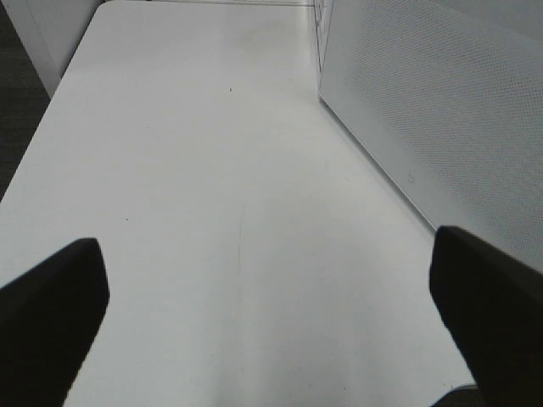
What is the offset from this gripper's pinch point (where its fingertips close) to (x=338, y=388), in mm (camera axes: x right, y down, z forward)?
(54, 131, 216)

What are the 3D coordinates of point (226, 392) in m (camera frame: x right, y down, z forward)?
(-0.035, 0.163, 0.333)

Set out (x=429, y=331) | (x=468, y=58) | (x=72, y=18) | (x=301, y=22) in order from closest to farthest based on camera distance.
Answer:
(x=468, y=58) → (x=429, y=331) → (x=72, y=18) → (x=301, y=22)

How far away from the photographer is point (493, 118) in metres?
0.31

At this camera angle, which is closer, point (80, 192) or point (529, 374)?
point (529, 374)

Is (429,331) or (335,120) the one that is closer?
(429,331)

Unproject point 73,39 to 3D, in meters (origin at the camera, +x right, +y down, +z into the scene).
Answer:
(-0.288, -0.214, 0.620)

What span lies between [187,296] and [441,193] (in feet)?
0.83

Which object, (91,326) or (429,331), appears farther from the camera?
(429,331)

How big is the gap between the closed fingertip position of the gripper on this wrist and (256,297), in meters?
0.27

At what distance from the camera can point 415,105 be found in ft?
1.27

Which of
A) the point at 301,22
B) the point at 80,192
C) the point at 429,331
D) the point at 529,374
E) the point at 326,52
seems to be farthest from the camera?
the point at 301,22

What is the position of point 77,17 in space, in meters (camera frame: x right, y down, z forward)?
(-0.286, -0.249, 0.629)

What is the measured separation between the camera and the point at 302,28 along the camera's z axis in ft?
2.20

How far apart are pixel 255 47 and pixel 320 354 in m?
0.45

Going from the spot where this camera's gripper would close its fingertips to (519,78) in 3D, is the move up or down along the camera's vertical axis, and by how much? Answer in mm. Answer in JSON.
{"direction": "up", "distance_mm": 103}

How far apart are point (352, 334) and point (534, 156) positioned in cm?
20.0

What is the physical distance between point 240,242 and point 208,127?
6.83 inches

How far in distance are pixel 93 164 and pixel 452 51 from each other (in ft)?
1.26

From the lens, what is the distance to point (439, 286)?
11.9 centimetres

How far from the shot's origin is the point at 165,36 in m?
0.65

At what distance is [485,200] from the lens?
34.7 cm

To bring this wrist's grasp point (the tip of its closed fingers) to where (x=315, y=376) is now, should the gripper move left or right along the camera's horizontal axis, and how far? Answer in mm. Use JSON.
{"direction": "right", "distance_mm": 37}

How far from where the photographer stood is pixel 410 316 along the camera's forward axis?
1.233 feet

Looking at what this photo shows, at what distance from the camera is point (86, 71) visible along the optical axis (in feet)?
1.93

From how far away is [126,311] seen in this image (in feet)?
1.22

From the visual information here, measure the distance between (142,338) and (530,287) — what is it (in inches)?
13.17
